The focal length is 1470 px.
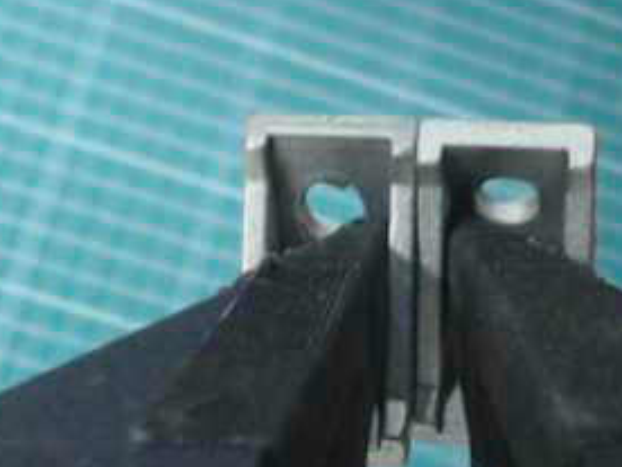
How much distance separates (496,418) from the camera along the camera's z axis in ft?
0.395

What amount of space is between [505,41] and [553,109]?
2.7 cm

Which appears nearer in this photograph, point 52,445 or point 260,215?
point 52,445

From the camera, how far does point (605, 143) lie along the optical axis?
18.77 inches

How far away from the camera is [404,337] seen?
13.8 cm

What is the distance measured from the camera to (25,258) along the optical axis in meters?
0.444

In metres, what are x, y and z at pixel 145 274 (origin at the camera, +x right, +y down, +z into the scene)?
(-0.050, 0.012, 0.448)

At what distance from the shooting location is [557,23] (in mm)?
480

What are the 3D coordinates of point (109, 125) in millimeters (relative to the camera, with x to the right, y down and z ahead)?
(-62, -33, 453)

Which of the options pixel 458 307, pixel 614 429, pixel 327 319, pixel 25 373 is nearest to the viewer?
pixel 614 429

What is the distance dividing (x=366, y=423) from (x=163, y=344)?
3.6 cm

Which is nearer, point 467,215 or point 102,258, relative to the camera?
point 467,215

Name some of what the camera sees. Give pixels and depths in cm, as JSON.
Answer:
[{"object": "bracket", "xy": [420, 201], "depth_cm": 13.8}]

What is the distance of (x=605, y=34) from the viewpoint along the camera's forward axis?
0.482 m

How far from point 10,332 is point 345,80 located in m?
0.130

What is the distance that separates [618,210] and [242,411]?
401 millimetres

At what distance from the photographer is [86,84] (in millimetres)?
453

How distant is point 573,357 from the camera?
9.8 centimetres
